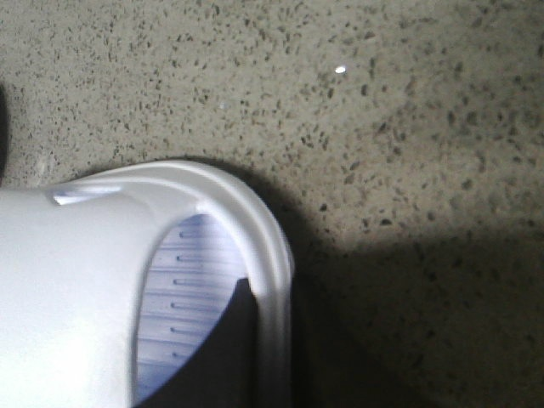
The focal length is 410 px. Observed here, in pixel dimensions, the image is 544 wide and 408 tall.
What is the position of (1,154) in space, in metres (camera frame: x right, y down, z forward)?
(-0.163, -0.024, 0.250)

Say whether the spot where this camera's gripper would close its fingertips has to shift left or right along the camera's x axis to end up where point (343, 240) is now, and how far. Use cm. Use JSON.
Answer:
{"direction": "right", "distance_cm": 1.9}

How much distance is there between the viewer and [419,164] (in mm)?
108

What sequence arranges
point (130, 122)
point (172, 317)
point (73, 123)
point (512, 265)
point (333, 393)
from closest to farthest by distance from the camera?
point (333, 393) → point (512, 265) → point (172, 317) → point (130, 122) → point (73, 123)

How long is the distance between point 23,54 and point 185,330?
0.630 feet

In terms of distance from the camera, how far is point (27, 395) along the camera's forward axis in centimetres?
12.9

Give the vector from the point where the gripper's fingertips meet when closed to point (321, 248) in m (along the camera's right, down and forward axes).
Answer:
(0.013, -0.016, 0.007)

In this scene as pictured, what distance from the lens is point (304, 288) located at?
0.340ft

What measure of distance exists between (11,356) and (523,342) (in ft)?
0.48

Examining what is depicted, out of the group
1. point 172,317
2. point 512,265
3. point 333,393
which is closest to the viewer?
point 333,393

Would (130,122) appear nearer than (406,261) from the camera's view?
No

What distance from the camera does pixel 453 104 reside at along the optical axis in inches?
4.10

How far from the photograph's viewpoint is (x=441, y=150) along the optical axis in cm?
10.5

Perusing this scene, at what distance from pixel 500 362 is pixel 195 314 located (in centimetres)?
9.0

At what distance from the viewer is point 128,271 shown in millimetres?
124

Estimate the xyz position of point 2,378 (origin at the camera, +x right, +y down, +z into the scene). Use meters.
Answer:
(-0.088, 0.059, 0.135)

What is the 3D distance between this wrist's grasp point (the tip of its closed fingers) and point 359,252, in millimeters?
28

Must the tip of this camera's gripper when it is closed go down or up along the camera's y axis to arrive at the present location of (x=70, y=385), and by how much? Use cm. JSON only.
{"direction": "down", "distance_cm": 2.3}

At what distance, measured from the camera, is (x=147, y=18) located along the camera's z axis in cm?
17.3

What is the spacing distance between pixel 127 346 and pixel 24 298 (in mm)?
48

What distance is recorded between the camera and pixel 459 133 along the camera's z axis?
0.338 feet

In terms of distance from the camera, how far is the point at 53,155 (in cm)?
21.5

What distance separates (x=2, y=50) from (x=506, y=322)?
290 mm

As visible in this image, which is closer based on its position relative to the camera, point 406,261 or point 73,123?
point 406,261

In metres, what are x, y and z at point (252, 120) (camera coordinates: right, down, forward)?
(-0.008, -0.025, 0.141)

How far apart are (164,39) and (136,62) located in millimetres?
18

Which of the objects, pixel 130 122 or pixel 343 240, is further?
pixel 130 122
